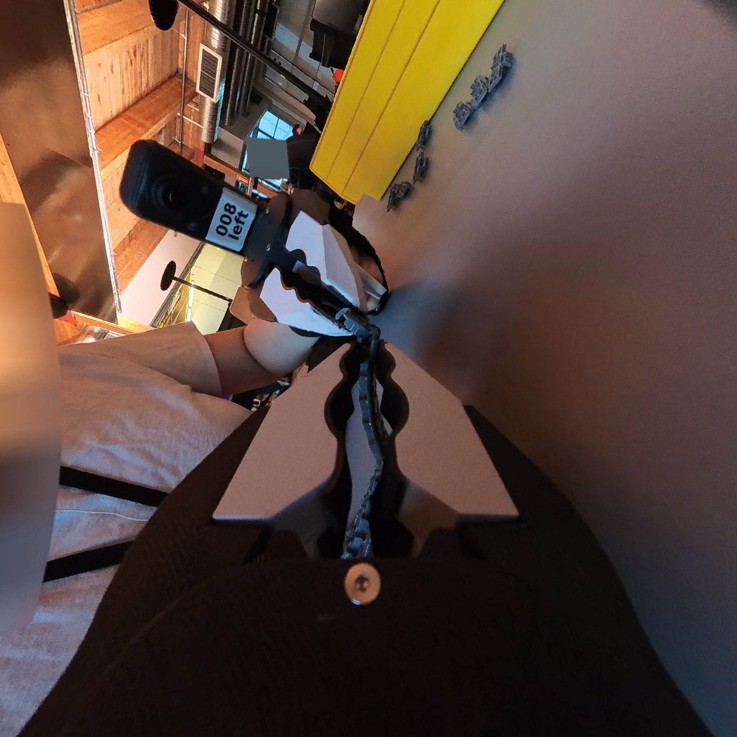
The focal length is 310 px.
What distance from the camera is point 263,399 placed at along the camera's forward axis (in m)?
1.162

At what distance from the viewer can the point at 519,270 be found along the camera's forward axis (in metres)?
0.147

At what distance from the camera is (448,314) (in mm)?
189

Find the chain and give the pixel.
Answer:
[369,418]

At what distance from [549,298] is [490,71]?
24.9 cm

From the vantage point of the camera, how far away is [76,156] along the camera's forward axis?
3.028 m

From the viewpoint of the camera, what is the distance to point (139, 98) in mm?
4437

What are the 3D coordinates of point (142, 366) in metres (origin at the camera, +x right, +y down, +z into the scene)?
(-0.281, -0.003, 0.385)

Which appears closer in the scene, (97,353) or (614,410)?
(614,410)

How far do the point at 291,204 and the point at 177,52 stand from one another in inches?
284.42

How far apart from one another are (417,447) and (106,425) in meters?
0.355

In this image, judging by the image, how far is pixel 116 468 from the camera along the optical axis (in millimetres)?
288

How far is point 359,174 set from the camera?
399 millimetres

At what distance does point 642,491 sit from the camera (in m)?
0.080

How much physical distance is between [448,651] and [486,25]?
44.2 centimetres

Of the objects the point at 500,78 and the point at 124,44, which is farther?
the point at 124,44

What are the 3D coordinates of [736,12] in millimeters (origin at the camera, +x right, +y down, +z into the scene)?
(118, -114, 99)

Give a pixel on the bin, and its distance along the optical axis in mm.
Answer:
(399,80), 317 mm

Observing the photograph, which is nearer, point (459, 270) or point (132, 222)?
point (459, 270)
